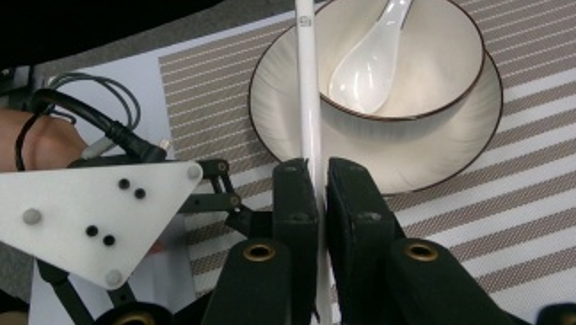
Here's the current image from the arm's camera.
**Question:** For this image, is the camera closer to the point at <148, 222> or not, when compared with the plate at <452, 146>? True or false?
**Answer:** true

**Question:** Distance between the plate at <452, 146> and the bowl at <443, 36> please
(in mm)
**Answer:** 76

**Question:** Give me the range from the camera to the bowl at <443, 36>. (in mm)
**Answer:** 267

